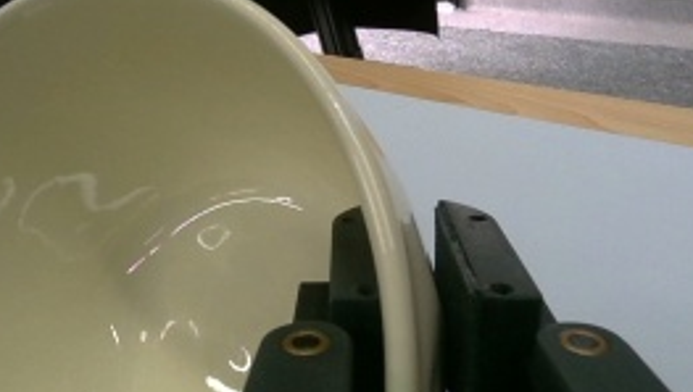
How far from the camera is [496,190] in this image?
0.39m

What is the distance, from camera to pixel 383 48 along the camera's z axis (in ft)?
6.44

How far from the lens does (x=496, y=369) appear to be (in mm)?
74

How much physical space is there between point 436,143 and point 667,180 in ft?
0.53

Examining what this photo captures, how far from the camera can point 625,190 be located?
358 mm

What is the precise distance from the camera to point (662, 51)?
1584 millimetres

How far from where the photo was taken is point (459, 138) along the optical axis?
1.436 feet

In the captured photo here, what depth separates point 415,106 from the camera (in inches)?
19.06

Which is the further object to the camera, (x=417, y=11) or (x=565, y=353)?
(x=417, y=11)

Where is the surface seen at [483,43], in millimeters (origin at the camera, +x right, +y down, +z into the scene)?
(438, -487, 1837)

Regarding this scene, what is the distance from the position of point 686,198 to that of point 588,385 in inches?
13.15

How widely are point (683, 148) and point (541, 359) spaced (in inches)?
14.44

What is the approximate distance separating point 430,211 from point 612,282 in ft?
0.41

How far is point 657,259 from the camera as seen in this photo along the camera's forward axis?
1.036ft

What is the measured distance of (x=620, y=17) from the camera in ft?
5.66

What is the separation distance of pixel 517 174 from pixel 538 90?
0.437 ft

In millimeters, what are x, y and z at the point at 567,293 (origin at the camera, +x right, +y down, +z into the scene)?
(123, 54, 314)

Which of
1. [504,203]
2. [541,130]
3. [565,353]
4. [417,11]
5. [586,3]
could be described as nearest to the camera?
[565,353]

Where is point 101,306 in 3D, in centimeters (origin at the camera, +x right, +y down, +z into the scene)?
(-7.6, 3.4, 17.7)

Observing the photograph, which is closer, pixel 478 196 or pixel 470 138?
pixel 478 196

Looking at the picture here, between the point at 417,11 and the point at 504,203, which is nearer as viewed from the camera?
the point at 504,203

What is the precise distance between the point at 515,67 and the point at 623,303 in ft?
4.97

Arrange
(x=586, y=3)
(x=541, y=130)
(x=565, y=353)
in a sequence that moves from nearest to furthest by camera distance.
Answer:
(x=565, y=353) < (x=541, y=130) < (x=586, y=3)
